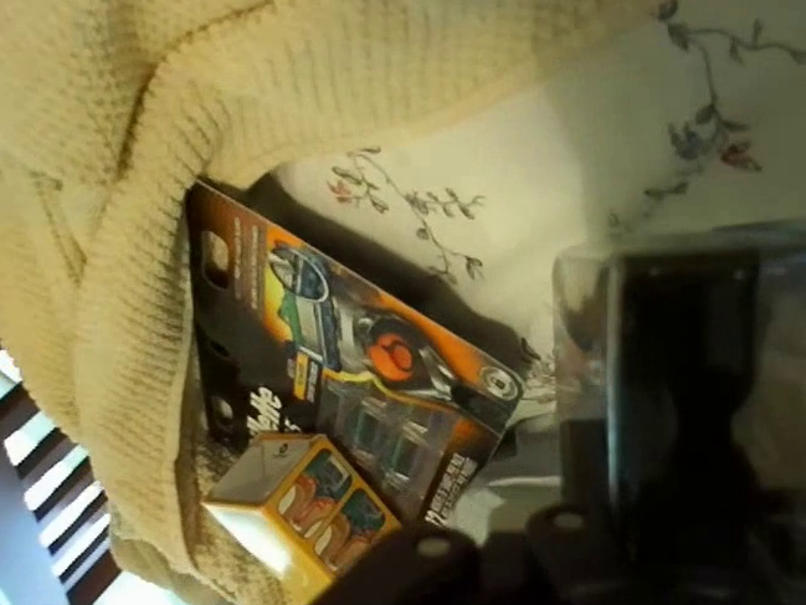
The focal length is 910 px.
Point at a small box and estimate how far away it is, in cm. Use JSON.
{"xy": [296, 506], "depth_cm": 37.9}
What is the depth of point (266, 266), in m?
0.319
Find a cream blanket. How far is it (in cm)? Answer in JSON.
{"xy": [97, 52], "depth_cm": 21.2}
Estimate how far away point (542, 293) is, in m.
0.289
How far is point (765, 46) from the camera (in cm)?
19.1
